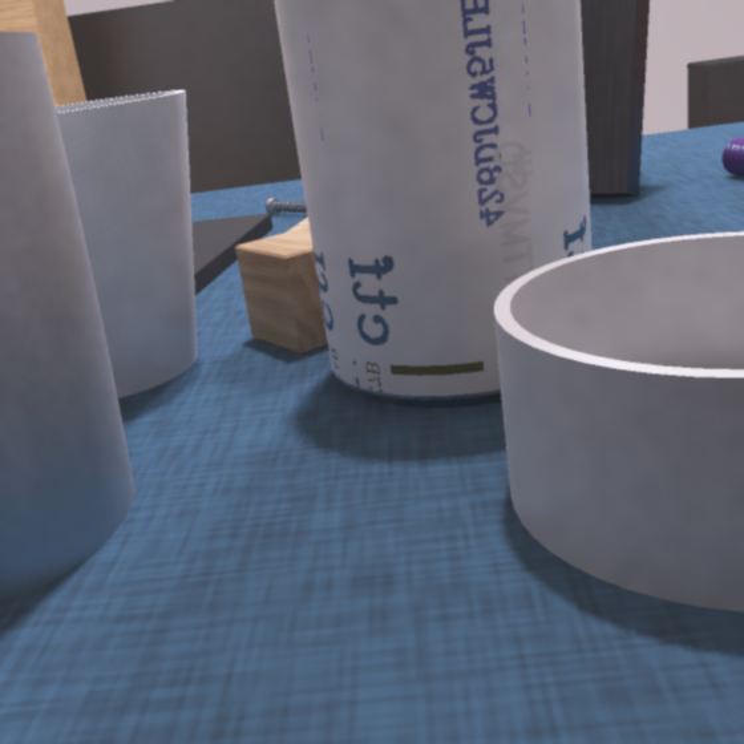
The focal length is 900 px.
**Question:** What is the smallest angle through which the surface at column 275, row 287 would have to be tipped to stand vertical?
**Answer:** around 0°

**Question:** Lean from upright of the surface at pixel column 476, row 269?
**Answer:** around 0°

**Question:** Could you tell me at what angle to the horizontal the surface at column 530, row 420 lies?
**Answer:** around 90°

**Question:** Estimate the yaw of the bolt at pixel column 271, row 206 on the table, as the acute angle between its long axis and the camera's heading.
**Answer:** around 45°

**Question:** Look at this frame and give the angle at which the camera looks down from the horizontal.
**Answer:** around 20°

